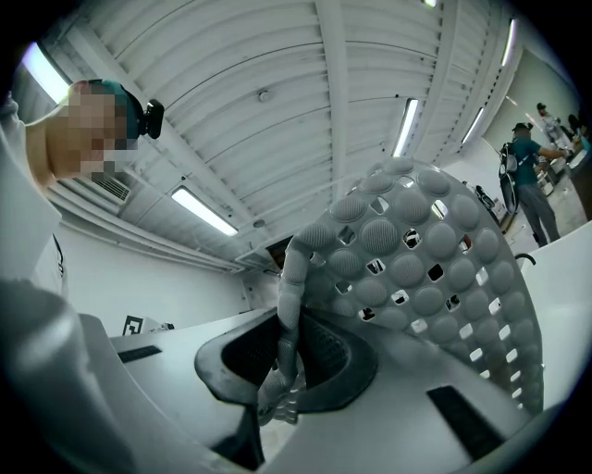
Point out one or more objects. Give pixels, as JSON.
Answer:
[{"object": "mat", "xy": [420, 255]}]

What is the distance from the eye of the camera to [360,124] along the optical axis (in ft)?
5.394

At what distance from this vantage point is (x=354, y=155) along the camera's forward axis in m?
2.160

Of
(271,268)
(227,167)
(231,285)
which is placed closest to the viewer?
(227,167)

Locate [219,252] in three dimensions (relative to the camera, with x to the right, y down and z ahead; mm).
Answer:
(-1845, 346, 3301)

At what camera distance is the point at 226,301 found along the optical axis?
3234mm

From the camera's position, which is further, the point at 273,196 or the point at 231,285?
the point at 231,285

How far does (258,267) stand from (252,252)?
4.810 feet

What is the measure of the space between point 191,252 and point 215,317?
5.107 ft

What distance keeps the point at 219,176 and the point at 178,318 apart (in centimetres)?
243.7

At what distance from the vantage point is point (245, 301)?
4039mm

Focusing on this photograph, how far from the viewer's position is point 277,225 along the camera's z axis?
130.29 inches

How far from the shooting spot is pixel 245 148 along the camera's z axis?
1.508 metres

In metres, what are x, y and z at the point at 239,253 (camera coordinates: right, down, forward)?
(-1.398, 0.380, 3.497)

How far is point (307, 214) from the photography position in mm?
3326

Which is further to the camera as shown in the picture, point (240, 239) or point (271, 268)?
point (271, 268)

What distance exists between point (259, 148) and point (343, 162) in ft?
4.189

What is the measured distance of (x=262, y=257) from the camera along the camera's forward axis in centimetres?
428.9
